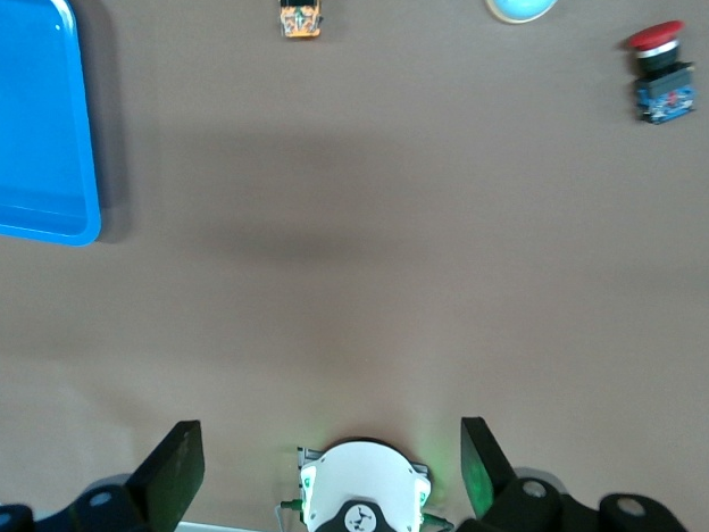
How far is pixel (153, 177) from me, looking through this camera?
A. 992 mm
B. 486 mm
B
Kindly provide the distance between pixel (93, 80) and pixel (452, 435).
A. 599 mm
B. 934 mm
A
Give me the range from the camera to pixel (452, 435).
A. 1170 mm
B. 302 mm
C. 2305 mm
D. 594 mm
D
